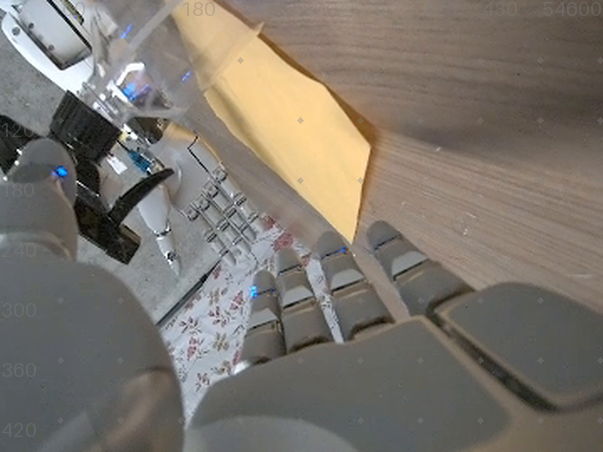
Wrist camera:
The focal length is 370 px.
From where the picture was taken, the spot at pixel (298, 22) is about 9.9 inches away.
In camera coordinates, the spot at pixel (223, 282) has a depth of 40.8 inches.
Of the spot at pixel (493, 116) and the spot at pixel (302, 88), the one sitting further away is the spot at pixel (302, 88).
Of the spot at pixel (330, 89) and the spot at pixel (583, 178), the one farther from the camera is the spot at pixel (330, 89).
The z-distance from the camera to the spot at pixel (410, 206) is 12.8 inches.
